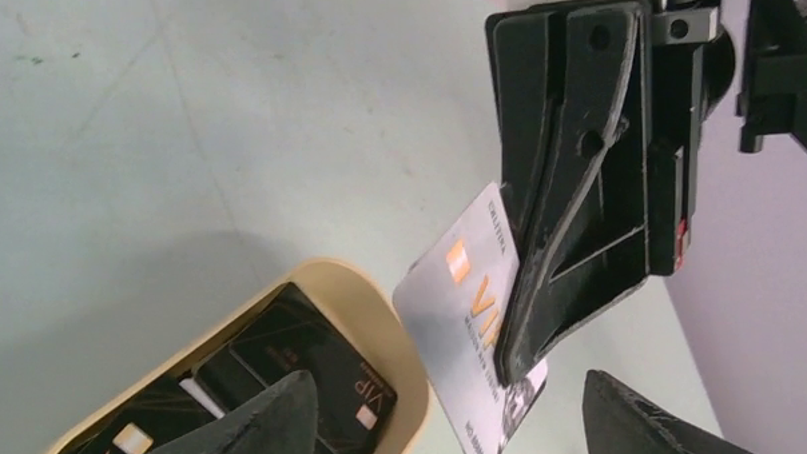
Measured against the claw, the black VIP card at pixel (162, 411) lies left.
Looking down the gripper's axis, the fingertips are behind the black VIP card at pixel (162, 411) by 27 millimeters.
